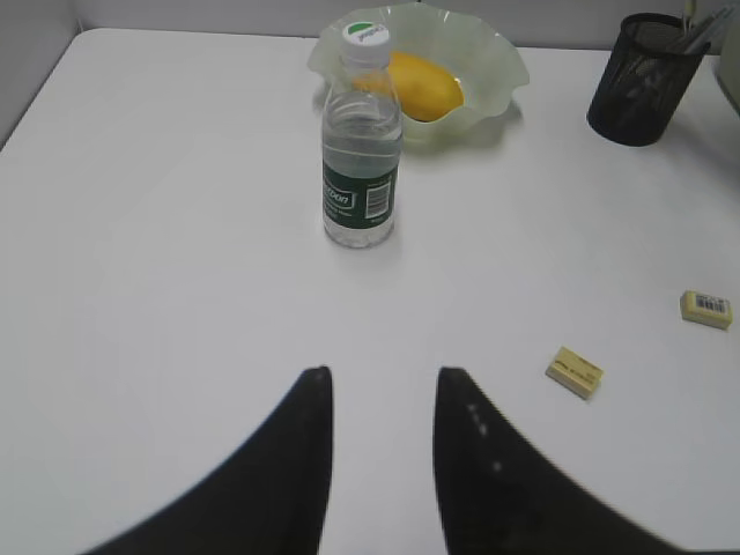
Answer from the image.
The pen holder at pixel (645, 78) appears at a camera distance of 53.8cm.
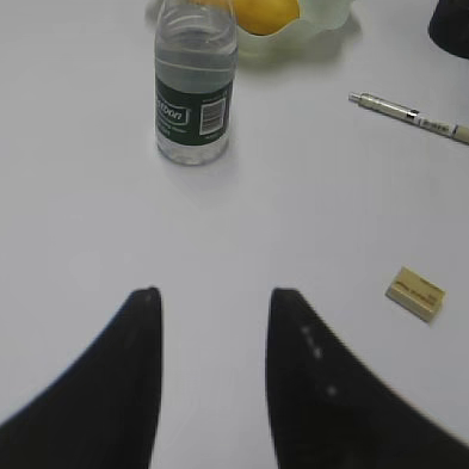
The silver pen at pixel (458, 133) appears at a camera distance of 50.2cm.
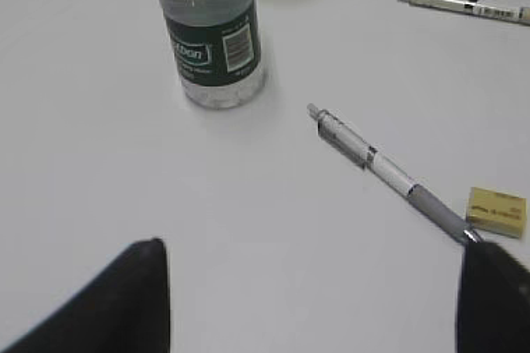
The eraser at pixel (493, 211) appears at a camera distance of 39.6cm.
